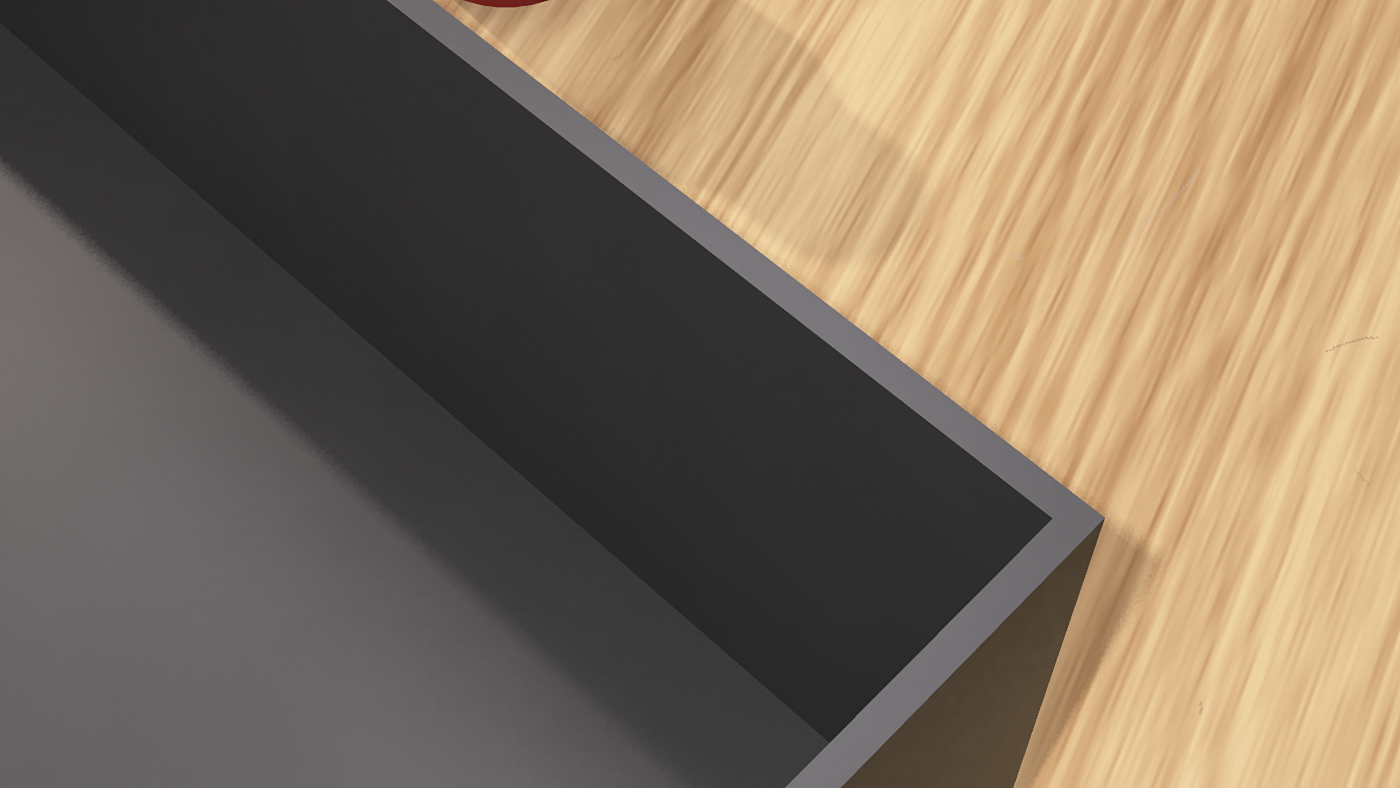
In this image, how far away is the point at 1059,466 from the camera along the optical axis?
412mm

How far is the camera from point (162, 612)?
0.391 metres

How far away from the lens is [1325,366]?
0.425 m

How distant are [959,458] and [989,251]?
16.8 cm

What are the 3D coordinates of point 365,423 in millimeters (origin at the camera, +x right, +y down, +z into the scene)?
(-64, 6, 413)

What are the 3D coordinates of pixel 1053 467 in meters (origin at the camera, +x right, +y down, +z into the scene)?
(0.067, 0.014, 0.412)

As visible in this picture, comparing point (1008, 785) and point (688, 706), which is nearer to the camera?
point (1008, 785)

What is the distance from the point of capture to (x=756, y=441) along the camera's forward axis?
319 millimetres

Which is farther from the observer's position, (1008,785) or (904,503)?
(1008,785)

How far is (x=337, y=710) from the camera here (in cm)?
38.1

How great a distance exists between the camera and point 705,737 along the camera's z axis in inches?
14.92

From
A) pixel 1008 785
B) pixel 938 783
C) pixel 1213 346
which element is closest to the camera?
pixel 938 783

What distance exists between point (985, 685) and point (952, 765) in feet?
0.070

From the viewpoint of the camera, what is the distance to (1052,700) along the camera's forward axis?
1.268ft

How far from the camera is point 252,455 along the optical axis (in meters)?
0.409

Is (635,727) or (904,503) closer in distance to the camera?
(904,503)

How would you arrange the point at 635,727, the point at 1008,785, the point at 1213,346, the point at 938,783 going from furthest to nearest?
the point at 1213,346 > the point at 635,727 > the point at 1008,785 > the point at 938,783

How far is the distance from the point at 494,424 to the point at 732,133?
93mm

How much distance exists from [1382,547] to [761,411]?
15.2 centimetres

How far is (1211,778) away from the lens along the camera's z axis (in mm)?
379

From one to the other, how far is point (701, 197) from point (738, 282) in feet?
0.517

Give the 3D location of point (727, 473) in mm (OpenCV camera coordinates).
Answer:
(4, 12, 335)

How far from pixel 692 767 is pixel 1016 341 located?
111mm
